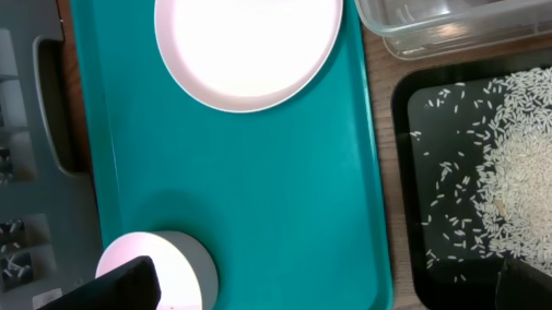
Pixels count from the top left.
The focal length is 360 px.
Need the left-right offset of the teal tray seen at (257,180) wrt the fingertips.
Left by 6.8 centimeters.
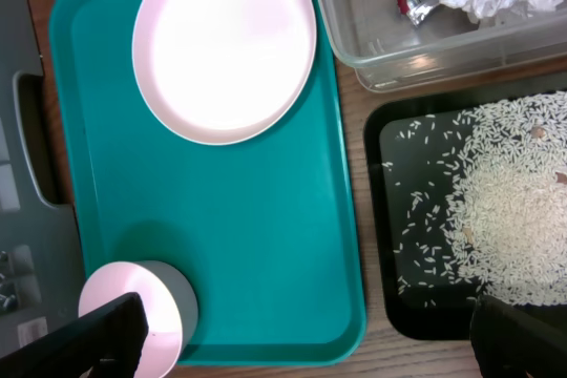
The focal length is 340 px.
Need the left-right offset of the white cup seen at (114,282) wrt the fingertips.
Left by 19.6 centimeters.
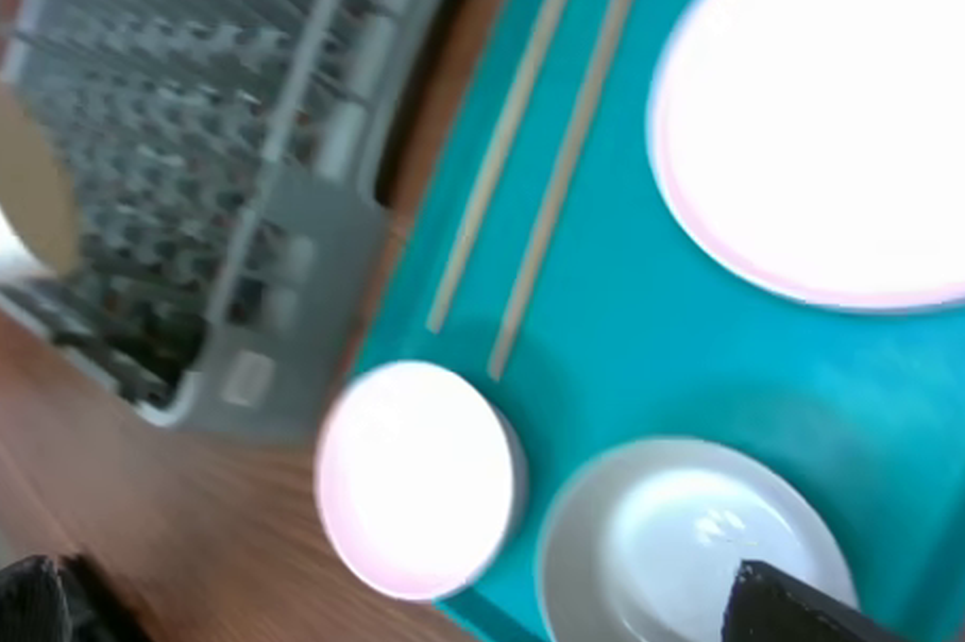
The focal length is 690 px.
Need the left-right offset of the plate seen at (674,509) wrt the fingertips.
Right by 13.0 centimeters.
